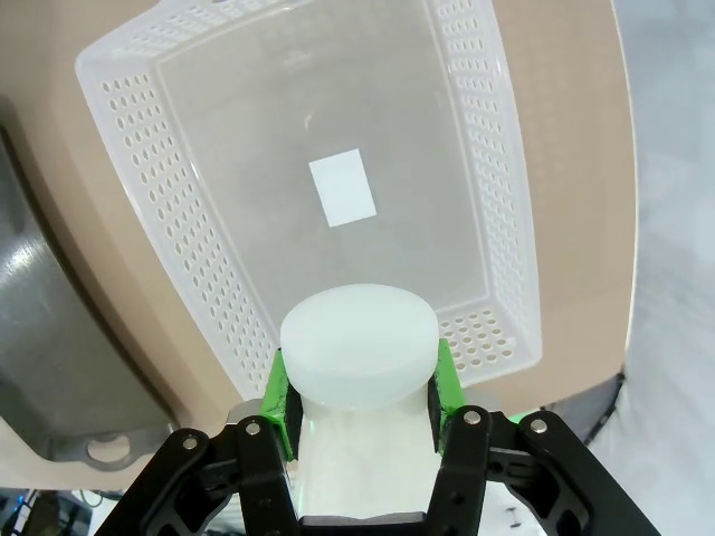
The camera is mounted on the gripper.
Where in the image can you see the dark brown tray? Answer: no dark brown tray visible
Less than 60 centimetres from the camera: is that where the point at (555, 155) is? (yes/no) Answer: yes
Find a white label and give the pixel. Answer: (343, 188)
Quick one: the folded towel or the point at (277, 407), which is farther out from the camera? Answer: folded towel not visible
